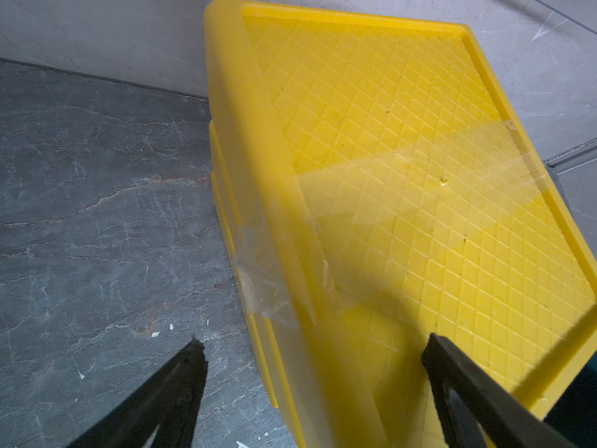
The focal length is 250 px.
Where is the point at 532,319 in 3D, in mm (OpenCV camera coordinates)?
(113, 43, 113)

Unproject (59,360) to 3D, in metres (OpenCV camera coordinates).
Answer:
(-0.205, 0.110, 0.238)

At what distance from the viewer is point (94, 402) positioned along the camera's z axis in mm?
236

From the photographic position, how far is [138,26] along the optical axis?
10.48 inches

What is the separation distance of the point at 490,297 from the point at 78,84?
42.8 centimetres

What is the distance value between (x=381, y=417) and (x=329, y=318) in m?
0.035

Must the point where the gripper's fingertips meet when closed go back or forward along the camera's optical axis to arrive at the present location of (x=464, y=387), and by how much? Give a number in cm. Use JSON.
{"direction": "back", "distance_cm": 2.1}

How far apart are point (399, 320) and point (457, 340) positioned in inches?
1.12

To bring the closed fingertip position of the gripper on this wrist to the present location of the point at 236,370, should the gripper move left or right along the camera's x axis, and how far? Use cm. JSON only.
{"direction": "left", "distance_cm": 7.1}

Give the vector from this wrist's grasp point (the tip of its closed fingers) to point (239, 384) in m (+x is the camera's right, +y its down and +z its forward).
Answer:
(-0.067, 0.107, 0.171)

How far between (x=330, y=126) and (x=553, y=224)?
14.6 centimetres

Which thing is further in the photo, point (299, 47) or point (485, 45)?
point (485, 45)

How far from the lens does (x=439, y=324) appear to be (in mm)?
98

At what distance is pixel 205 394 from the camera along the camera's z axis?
10.18 inches

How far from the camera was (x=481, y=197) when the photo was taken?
0.122 meters

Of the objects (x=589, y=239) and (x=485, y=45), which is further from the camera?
(x=589, y=239)

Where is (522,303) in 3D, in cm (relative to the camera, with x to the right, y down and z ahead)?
(10.8, 3.6, 11.3)

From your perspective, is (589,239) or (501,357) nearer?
(501,357)

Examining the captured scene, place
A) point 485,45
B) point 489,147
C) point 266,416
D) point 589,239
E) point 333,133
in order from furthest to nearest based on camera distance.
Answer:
point 589,239 > point 485,45 > point 266,416 > point 489,147 > point 333,133

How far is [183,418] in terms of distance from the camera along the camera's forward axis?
0.302ft

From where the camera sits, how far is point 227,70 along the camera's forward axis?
0.326 ft

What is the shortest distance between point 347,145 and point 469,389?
0.298ft

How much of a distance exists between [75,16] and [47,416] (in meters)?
0.339

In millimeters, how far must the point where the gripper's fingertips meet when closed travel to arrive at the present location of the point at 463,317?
63

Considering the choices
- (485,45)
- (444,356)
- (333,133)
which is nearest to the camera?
(444,356)

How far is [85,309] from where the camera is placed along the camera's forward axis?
0.251 metres

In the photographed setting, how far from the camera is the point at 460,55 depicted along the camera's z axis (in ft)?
0.502
